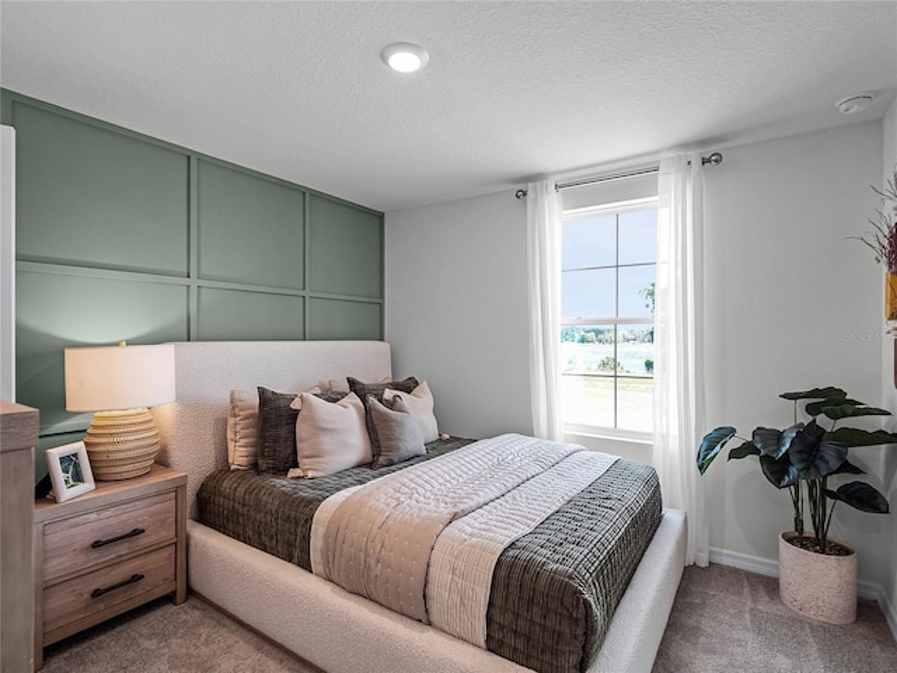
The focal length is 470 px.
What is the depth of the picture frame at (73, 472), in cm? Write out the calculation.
Endpoints: (61, 445), (75, 498)
Physical span: about 23.7 cm
Span in the image = sqrt((75 - 61)^2 + (498 - 445)^2) = 55 px
Depth = focal length * physical span / span in the image = 470 * 23.7 / 55 = 202.5 cm
